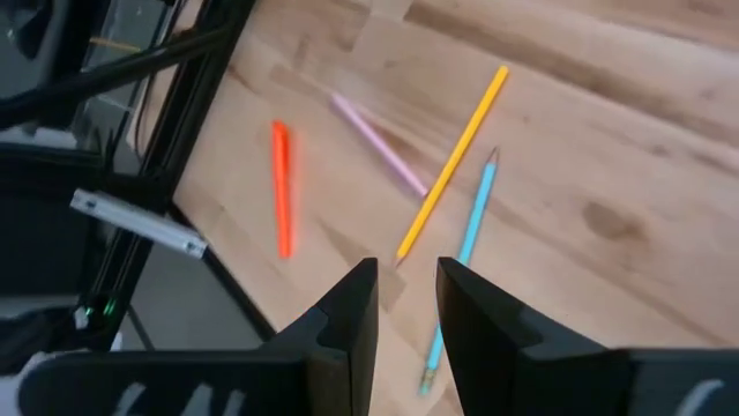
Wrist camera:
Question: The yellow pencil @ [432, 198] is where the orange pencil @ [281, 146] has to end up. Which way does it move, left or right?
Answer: right

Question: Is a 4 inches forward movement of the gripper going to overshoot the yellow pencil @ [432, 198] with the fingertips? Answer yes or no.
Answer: No.

